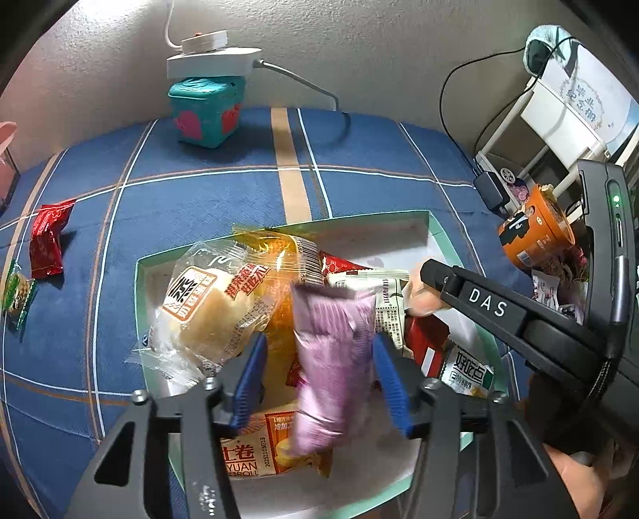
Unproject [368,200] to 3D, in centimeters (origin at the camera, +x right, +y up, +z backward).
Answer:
(5.8, 8.7, -27.5)

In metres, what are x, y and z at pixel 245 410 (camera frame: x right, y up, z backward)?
(-0.025, -0.047, -0.073)

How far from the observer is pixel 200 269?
0.121 metres

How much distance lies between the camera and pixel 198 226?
21.2cm

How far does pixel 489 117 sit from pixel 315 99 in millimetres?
424

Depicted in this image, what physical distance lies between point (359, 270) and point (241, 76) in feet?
0.872

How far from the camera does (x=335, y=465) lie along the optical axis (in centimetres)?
15.1

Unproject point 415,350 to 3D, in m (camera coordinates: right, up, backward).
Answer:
(0.077, -0.061, -0.179)

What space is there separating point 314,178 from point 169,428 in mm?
270

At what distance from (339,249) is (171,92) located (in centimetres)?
27.2

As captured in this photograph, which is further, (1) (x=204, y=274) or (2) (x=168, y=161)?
(2) (x=168, y=161)

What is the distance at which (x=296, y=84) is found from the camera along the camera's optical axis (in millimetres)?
304

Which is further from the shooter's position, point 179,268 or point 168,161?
point 168,161

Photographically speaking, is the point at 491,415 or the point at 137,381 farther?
the point at 137,381

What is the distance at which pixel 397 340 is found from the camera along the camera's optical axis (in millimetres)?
165

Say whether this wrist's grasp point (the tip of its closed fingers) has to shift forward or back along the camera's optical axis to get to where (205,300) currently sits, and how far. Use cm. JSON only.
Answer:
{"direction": "back", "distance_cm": 2.1}

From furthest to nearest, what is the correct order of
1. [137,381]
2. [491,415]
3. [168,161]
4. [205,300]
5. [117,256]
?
[168,161] → [117,256] → [137,381] → [205,300] → [491,415]

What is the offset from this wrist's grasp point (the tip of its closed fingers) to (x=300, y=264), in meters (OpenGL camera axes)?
(-0.012, 0.041, -0.029)

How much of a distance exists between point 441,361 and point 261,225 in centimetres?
20.5

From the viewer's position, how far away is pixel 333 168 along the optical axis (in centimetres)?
28.6

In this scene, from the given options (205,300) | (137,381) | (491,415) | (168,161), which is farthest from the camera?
(168,161)

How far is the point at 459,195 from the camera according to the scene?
33.9 cm

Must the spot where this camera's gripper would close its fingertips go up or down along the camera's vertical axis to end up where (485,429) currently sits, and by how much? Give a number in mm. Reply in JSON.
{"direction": "down", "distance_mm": 18}

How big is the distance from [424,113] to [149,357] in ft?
1.827

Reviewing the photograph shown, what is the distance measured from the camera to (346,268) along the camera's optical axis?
209 millimetres

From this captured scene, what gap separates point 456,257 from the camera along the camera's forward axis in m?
0.233

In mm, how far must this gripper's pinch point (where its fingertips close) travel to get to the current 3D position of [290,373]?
61
